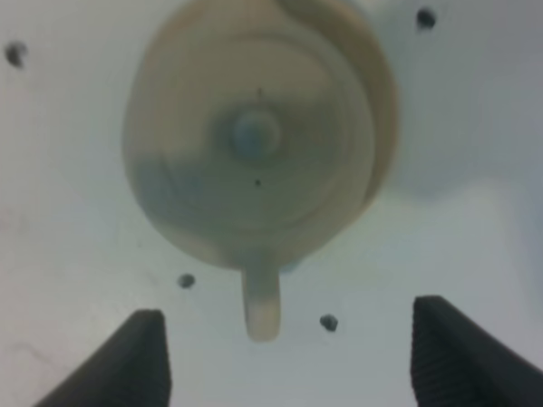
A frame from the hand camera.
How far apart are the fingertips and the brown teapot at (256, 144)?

11.5 cm, roughly.

